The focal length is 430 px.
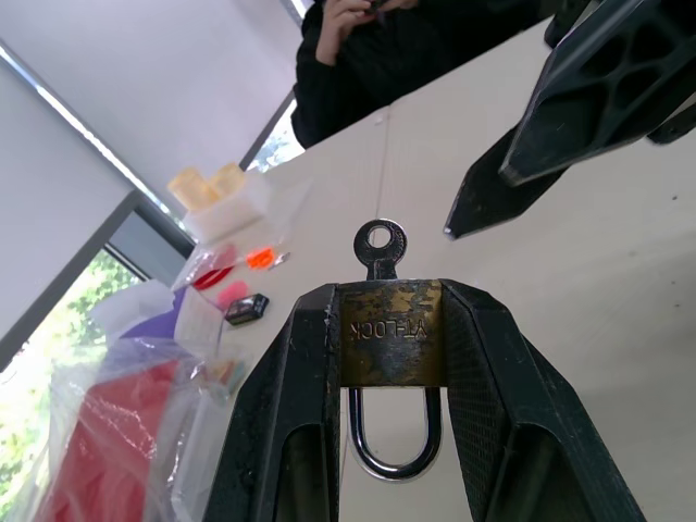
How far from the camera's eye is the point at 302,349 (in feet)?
0.227

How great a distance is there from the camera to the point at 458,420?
0.264ft

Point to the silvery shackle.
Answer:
(395, 451)

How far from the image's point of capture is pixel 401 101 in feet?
2.485

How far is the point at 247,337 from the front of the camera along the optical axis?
0.443 meters

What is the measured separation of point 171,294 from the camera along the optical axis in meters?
0.447

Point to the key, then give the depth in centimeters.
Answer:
(381, 246), 11.0 centimeters

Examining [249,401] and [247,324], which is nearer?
[249,401]

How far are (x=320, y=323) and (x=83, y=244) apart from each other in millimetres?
859

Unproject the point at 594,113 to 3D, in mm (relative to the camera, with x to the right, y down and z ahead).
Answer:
(52, -32, 90)

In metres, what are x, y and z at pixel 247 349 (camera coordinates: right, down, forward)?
(-0.100, 0.087, 0.426)

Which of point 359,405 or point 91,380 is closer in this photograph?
point 359,405

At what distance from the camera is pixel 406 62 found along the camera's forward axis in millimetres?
869

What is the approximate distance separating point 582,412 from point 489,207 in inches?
3.19

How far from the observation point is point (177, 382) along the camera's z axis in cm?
32.0

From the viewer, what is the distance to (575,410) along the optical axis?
61 mm

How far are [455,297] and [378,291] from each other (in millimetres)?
17

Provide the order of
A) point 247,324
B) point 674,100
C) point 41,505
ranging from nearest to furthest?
1. point 674,100
2. point 41,505
3. point 247,324

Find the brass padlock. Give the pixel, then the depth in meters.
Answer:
(393, 337), 0.094 meters
